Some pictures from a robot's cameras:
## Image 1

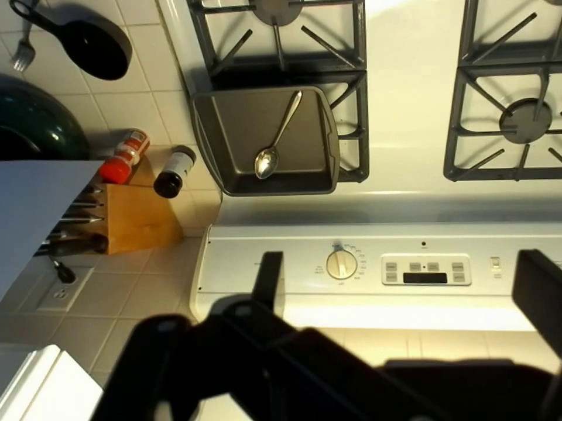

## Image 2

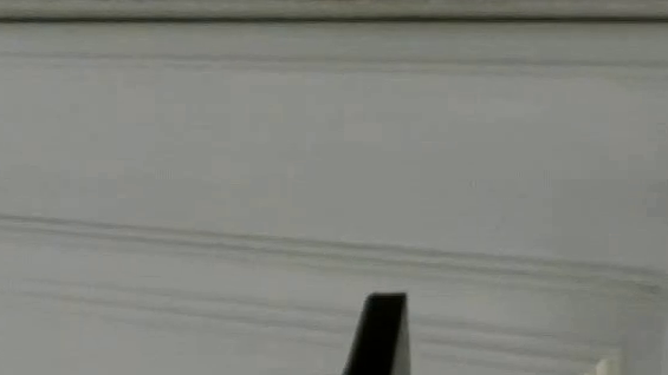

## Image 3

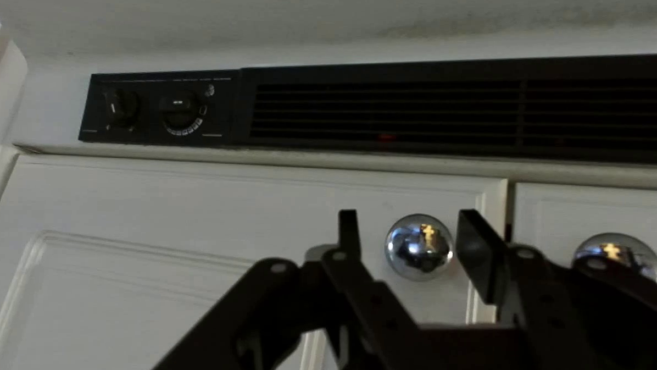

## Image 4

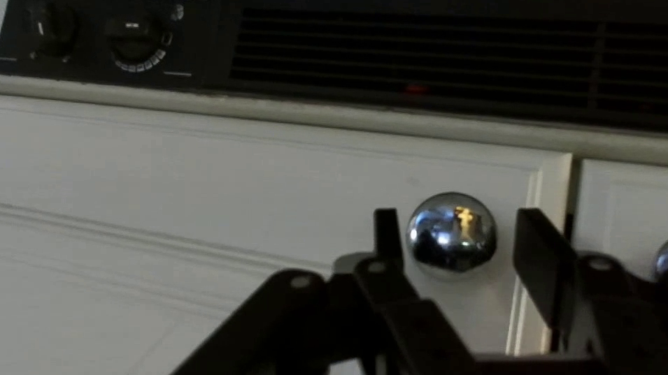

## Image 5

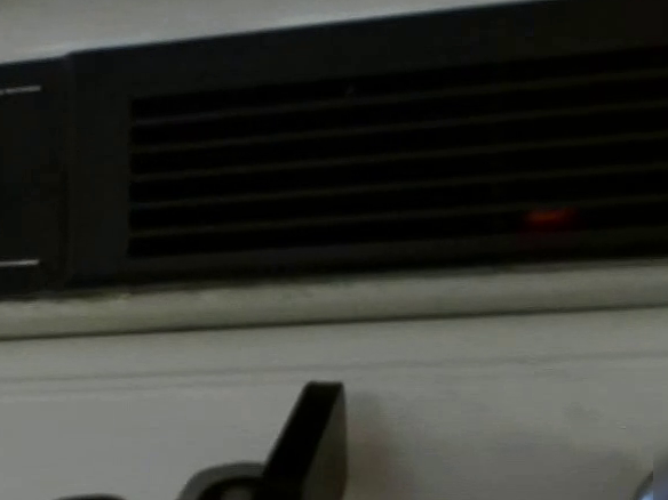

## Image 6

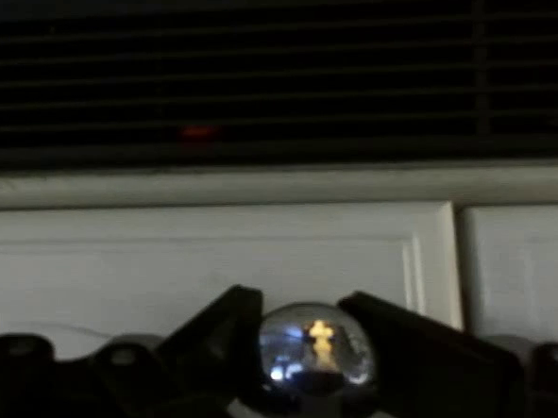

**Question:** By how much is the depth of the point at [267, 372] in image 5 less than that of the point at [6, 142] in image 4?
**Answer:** 109 mm

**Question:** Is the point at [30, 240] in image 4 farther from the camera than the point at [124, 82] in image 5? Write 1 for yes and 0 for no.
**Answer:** 1

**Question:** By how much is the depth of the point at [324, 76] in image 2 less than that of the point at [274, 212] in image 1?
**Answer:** 645 mm

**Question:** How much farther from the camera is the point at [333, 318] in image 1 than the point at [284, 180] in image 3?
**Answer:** 493 mm

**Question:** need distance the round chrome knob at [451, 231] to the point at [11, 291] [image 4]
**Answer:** approximately 207 mm

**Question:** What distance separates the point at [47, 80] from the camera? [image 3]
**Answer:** approximately 328 mm

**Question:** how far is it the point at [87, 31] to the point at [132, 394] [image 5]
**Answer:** approximately 78 mm

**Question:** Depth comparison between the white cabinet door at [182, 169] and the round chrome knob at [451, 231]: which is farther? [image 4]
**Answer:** the white cabinet door

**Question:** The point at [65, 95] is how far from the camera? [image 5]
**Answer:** approximately 184 mm

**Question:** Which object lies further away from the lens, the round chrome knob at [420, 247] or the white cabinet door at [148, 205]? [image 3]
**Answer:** the white cabinet door

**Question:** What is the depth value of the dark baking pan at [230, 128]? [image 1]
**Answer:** approximately 782 mm

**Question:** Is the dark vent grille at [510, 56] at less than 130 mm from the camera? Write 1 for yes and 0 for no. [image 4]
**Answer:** 0

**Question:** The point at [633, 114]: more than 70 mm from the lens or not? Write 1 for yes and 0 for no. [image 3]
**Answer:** 1

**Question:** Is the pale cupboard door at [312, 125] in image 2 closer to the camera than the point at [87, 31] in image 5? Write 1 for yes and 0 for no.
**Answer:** 0

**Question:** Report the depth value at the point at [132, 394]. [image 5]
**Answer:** approximately 177 mm

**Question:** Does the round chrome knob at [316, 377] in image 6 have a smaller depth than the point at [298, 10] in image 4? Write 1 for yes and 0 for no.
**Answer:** 1

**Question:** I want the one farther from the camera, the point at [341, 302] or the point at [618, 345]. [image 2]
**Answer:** the point at [341, 302]

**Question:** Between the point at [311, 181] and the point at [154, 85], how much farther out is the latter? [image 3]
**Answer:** approximately 46 mm

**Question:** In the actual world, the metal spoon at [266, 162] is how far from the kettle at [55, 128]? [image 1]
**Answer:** approximately 371 mm

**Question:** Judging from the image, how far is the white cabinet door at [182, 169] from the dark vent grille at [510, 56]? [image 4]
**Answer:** approximately 152 mm

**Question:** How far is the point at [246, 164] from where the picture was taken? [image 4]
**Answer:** approximately 231 mm

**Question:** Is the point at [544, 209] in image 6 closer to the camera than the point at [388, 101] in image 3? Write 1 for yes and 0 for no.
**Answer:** 1

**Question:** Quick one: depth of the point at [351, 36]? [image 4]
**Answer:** approximately 215 mm

